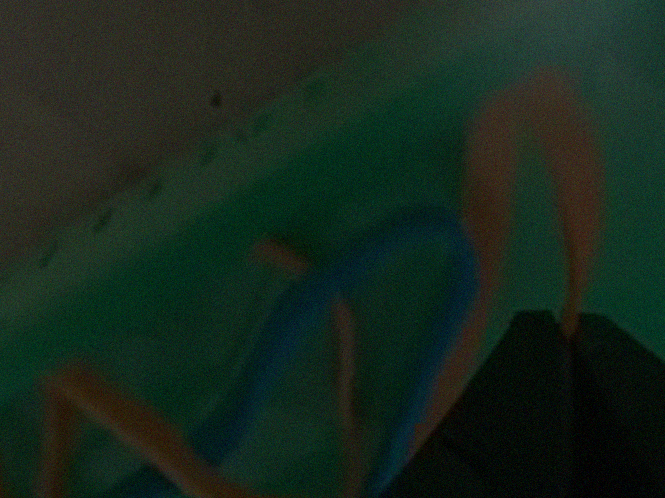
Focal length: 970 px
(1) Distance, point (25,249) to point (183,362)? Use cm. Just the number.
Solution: 2.5
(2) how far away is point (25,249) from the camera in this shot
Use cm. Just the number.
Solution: 13.1
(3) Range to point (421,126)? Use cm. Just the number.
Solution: 7.0
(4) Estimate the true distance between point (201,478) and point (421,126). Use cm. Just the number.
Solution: 8.2
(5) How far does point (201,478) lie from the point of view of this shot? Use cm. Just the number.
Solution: 13.7
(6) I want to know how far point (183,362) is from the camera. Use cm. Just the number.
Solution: 13.8
